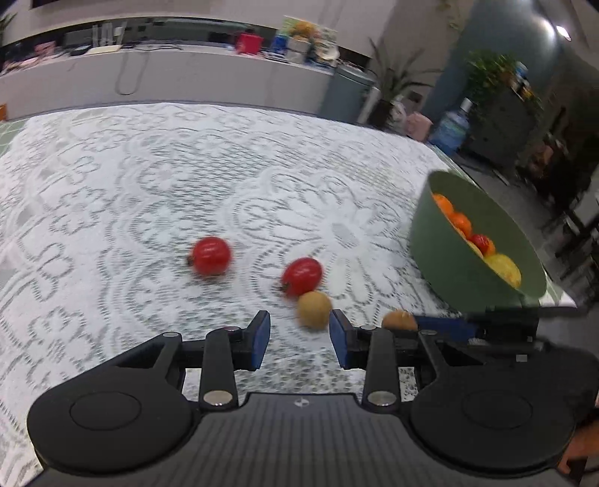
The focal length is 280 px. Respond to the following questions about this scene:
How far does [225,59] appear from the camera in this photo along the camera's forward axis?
125.2 cm

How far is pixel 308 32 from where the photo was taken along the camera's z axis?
1408 millimetres

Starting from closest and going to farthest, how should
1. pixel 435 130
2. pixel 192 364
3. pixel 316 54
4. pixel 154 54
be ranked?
pixel 192 364 < pixel 154 54 < pixel 316 54 < pixel 435 130

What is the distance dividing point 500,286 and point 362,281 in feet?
0.432

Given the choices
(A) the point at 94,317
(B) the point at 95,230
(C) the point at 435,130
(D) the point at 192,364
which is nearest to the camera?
(D) the point at 192,364

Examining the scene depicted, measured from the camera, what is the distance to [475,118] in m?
2.120

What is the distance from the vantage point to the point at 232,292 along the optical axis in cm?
20.9

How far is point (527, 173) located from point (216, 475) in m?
5.335

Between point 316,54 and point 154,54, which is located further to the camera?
point 316,54

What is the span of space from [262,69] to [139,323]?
5.382 feet

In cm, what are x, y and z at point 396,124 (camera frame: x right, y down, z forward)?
(78.1, -102.6, 201.8)

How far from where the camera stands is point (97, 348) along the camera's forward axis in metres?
0.142

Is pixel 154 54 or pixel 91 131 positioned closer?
pixel 91 131

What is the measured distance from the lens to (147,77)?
3.749ft

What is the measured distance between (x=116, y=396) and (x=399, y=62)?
244.8cm

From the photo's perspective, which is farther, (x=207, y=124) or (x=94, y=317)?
(x=207, y=124)

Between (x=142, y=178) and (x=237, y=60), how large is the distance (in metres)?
1.431

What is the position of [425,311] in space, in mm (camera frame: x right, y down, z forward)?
(125, 61, 257)

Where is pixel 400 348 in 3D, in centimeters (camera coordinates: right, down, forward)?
(3.6, 3.6, 9.3)

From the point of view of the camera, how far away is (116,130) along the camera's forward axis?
0.306m

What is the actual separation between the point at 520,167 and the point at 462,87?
89.41 inches

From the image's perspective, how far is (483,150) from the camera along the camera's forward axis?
2456 mm

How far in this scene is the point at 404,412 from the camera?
5.6 cm
